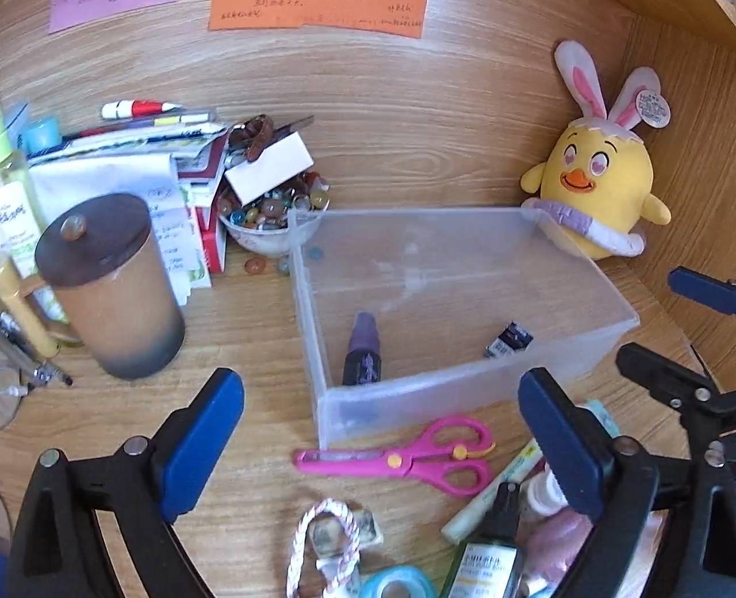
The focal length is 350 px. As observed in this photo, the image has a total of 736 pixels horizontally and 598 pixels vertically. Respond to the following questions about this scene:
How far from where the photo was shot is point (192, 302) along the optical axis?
0.291m

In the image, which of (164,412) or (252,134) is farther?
(252,134)

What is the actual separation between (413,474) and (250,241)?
0.231m

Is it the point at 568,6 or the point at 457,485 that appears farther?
the point at 568,6

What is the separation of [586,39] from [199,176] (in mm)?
482

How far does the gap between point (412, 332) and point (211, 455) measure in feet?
0.749

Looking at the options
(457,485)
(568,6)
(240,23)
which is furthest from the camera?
(568,6)

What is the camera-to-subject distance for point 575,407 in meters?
0.081

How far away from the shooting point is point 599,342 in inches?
8.96

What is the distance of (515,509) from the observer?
168 mm

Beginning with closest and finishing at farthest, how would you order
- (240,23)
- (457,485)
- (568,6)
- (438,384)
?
(438,384), (457,485), (240,23), (568,6)

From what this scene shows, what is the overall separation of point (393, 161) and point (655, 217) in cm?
31.7

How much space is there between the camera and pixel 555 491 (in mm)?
158

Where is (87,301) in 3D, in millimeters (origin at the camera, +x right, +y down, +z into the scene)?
(-167, 5, 161)

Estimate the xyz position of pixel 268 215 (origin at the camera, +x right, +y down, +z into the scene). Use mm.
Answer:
(-88, -72, 294)

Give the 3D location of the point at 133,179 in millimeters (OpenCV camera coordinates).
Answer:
(-161, -77, 191)

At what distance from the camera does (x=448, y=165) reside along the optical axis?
1.341ft

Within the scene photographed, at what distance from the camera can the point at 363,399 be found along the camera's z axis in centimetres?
17.0

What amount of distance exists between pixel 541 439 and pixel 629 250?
34.9cm

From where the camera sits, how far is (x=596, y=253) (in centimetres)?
35.9

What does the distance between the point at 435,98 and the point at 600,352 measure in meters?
0.311

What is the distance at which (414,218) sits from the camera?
29.8 cm
